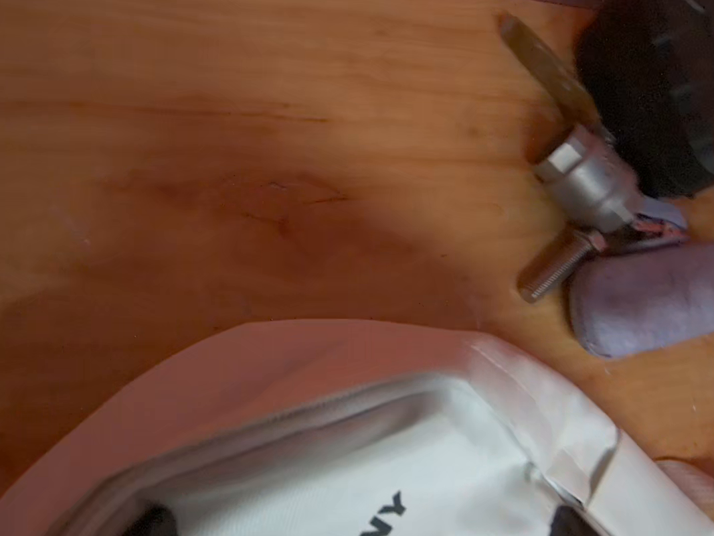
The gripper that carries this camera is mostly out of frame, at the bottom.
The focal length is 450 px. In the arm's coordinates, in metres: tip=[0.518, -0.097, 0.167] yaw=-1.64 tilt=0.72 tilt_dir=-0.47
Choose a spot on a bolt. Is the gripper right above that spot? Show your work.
Bolt: at (582, 243)
Where the gripper would land: (260, 435)
Error right in the image ≈ 0.205 m
Error up in the image ≈ 0.106 m
Image right, in the arm's axes = (cos(yaw), sin(yaw)) = (cos(-1.64), sin(-1.64)) = (-0.069, -0.998)
Image up, in the arm's axes = (-sin(yaw), cos(yaw)) = (0.998, -0.069)
Move = error right × image right + error up × image up = 0.205 × (-0.069, -0.998) + 0.106 × (0.998, -0.069) = (0.092, -0.212) m
Goal = tip + move = (0.518, -0.097) + (0.092, -0.212) = (0.610, -0.309) m
Length of the move = √(0.092² + (-0.212)²) = 0.231 m
Lined up (within 0.02 m)? 0.231 ≥ 0.02, so no
